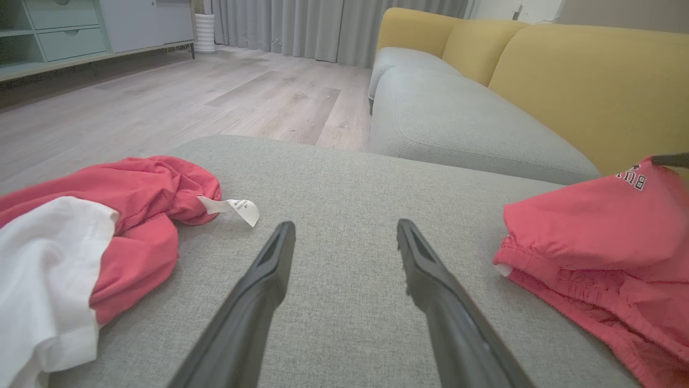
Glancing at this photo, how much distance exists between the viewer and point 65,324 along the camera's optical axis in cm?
13.4

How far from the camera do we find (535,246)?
0.670ft

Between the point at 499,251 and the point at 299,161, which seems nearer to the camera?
the point at 499,251

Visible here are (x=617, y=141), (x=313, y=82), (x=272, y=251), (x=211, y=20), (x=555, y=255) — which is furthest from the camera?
(x=211, y=20)

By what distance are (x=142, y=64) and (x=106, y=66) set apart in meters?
0.258

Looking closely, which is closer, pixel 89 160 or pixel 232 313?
pixel 232 313

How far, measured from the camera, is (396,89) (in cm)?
102.4

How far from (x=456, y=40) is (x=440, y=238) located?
97.40 inches

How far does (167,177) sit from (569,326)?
367 mm

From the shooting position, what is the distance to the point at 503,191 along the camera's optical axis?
0.378m

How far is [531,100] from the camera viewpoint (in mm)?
1057

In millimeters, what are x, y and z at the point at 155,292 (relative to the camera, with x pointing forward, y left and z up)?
(191, 140, -64)

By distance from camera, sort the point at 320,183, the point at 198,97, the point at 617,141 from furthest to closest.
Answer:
1. the point at 198,97
2. the point at 617,141
3. the point at 320,183

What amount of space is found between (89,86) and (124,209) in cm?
212.0

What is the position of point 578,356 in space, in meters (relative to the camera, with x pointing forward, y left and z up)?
(0.186, -0.175, -0.113)

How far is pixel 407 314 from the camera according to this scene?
19.9cm

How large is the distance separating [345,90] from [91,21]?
174.3 cm

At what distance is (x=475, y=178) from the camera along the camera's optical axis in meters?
0.407

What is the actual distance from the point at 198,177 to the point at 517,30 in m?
1.760

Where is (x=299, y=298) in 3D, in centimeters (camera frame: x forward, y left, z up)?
(20.1, 3.4, -7.1)

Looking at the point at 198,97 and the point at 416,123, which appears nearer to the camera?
the point at 416,123

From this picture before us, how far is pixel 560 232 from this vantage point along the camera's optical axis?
0.214 metres

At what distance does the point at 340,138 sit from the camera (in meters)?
1.416
